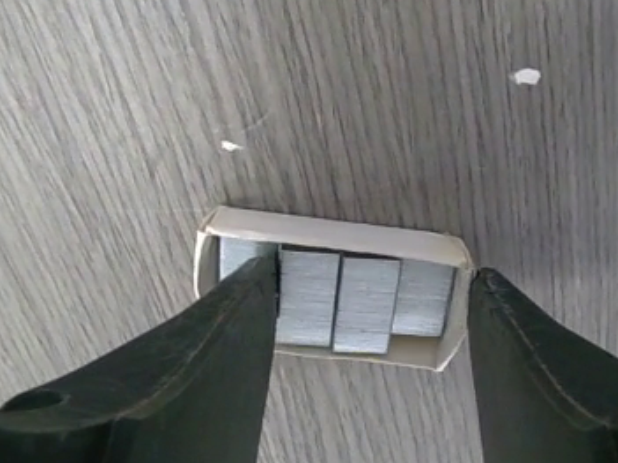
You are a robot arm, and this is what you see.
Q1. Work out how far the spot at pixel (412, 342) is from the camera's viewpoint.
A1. approximately 0.159 m

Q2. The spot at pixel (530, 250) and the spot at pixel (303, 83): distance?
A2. approximately 0.063 m

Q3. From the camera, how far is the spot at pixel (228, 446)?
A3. approximately 0.104 m

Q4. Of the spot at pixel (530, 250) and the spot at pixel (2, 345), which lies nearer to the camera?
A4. the spot at pixel (530, 250)

